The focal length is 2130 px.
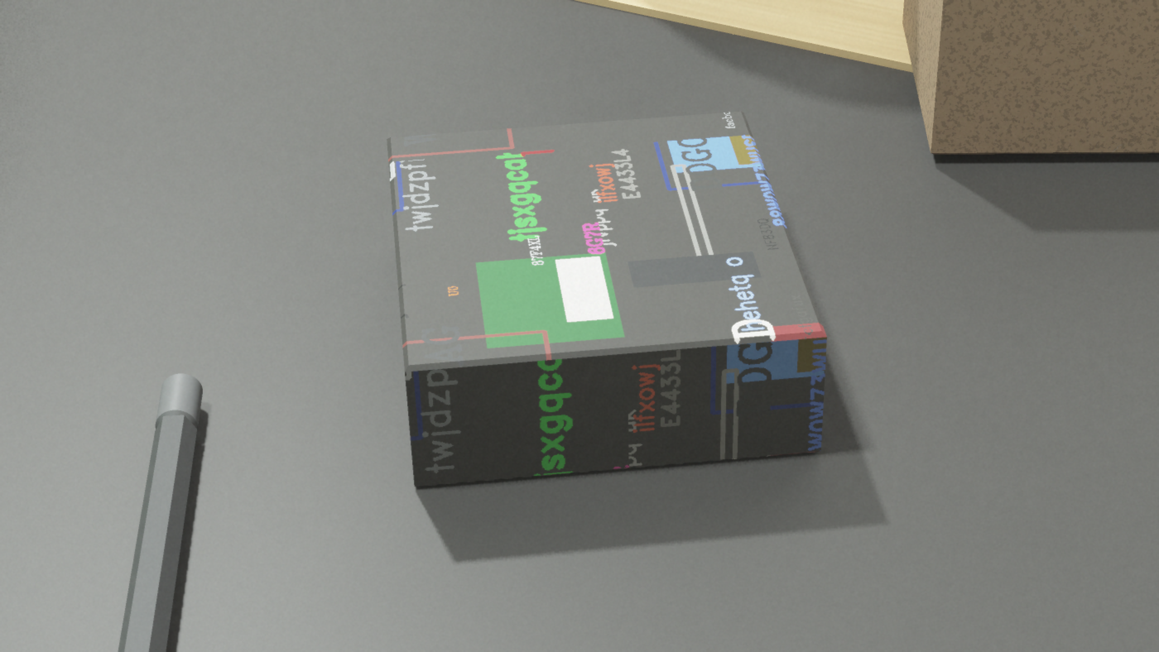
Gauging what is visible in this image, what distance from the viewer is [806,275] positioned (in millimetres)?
438

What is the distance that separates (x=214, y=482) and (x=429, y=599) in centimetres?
5.2

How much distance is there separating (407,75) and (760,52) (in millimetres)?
87

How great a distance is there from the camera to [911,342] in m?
0.42

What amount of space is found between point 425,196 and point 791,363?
84 millimetres

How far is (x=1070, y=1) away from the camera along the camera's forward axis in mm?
451

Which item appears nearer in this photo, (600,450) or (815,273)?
(600,450)

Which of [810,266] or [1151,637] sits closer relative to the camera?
[1151,637]

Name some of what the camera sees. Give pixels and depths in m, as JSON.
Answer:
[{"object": "box", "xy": [599, 300], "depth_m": 0.384}]

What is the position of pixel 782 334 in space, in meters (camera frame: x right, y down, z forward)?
(0.036, 0.002, 0.374)

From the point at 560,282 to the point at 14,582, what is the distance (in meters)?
0.11

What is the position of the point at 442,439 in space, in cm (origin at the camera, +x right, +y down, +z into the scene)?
(-2.4, 2.0, 37.7)

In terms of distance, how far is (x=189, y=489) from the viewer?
384 millimetres

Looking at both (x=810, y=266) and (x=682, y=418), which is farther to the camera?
(x=810, y=266)

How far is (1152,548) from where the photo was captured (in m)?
0.36

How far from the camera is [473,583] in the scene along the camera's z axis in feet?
1.19

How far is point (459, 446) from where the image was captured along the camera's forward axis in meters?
0.38

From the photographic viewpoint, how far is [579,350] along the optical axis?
0.37 m
